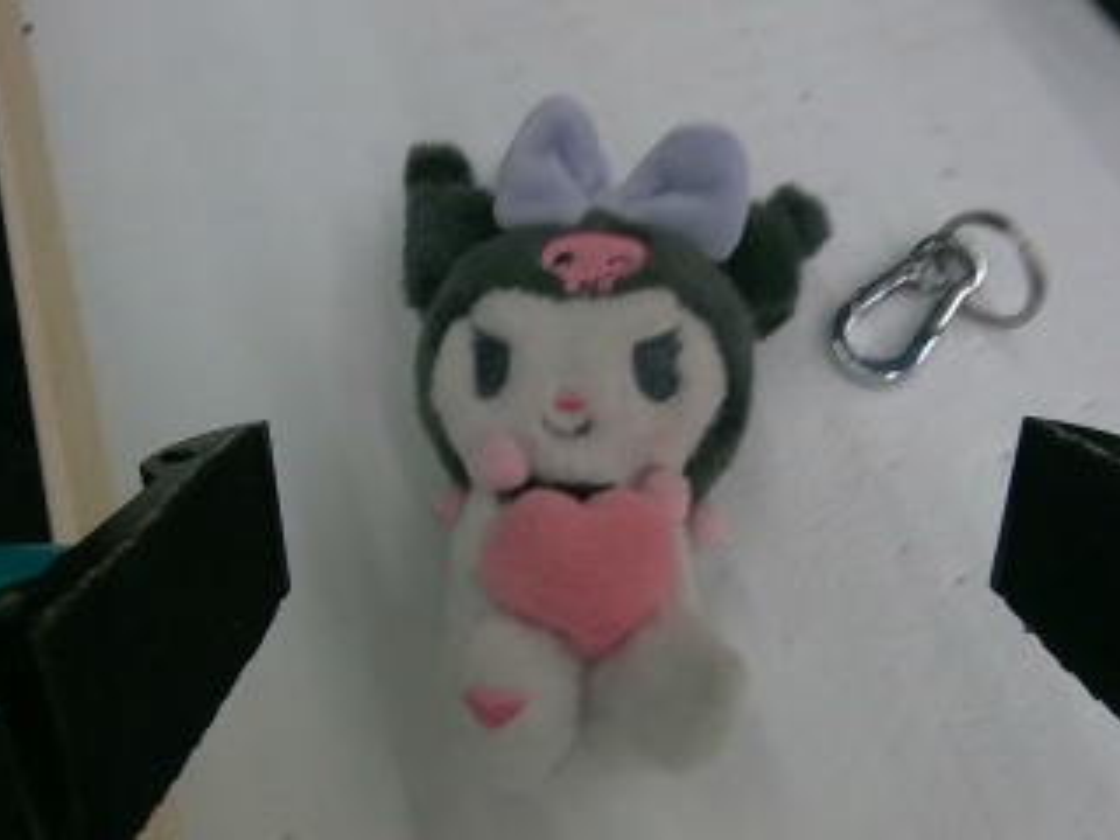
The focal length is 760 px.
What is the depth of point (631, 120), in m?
0.206
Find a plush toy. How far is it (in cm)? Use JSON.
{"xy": [600, 292], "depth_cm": 12.6}
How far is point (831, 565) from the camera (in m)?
0.167
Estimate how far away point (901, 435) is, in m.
0.178
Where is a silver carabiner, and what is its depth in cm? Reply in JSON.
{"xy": [946, 271], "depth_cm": 18.7}
